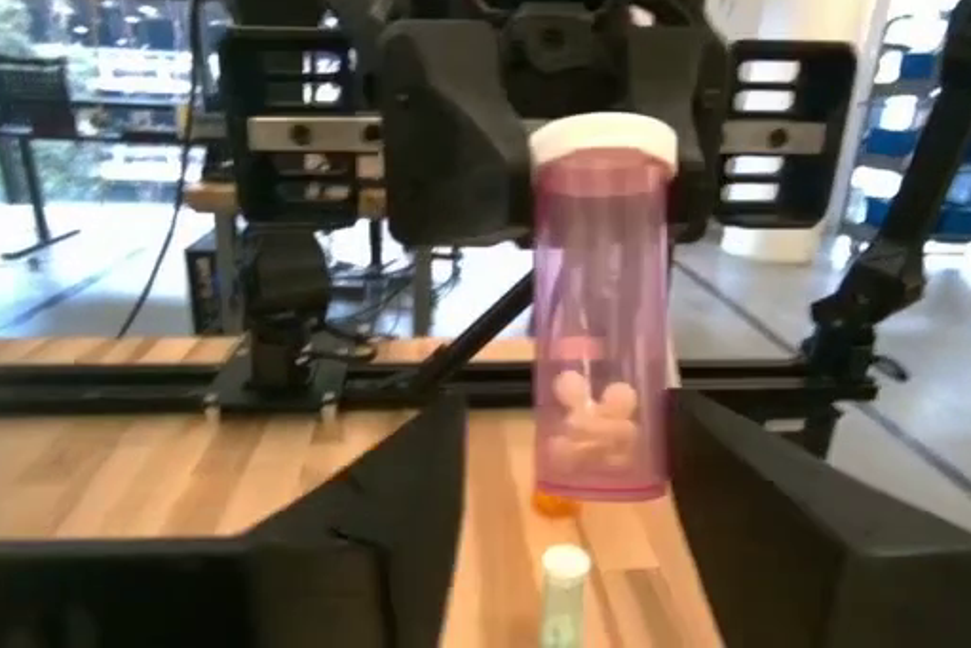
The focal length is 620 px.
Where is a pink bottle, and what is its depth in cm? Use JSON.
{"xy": [603, 152], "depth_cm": 10.1}
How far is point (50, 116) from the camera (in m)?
3.42
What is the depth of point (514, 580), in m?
0.41
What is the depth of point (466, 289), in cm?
307.4
